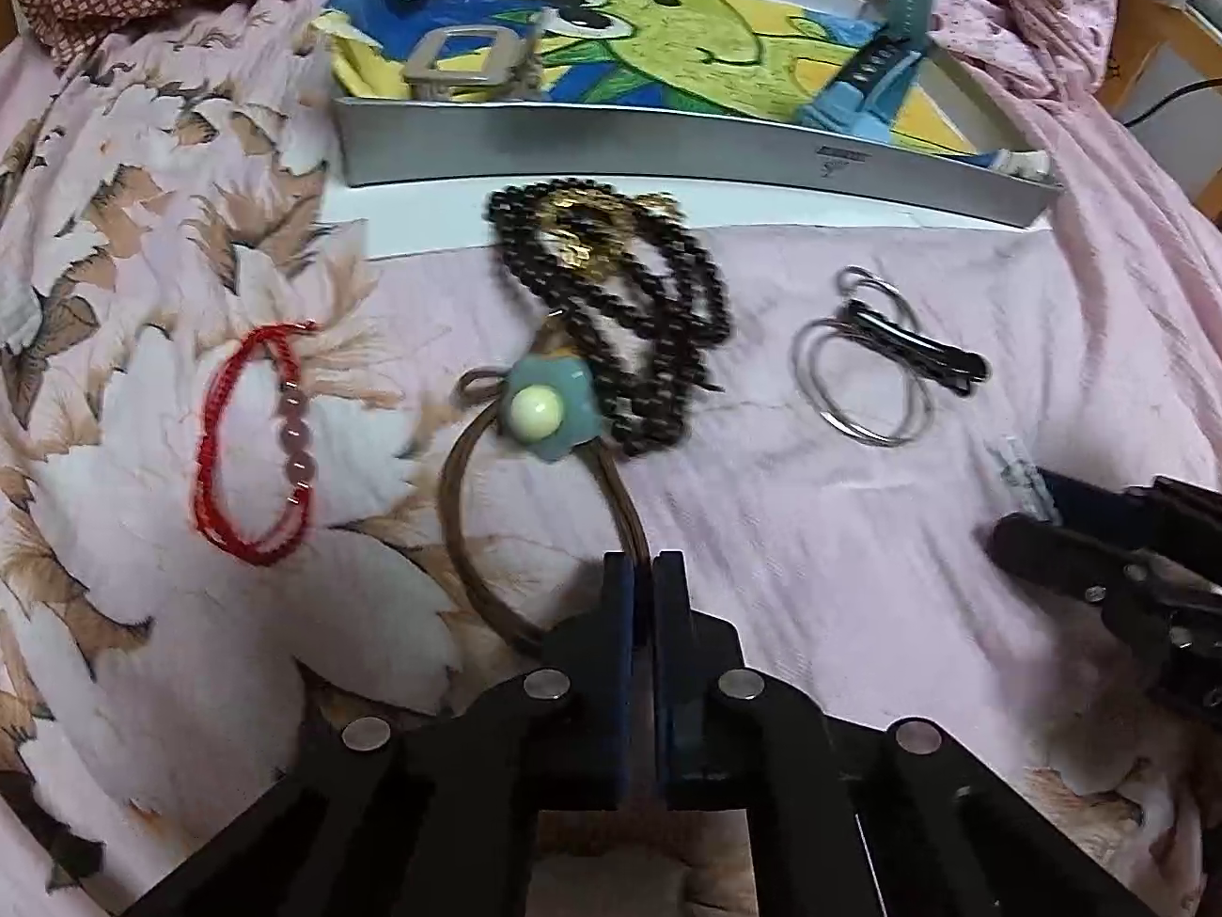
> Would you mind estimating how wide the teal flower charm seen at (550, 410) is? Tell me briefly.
Something like 2.1cm.
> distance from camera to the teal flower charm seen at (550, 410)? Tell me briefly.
Maybe 12.6cm.
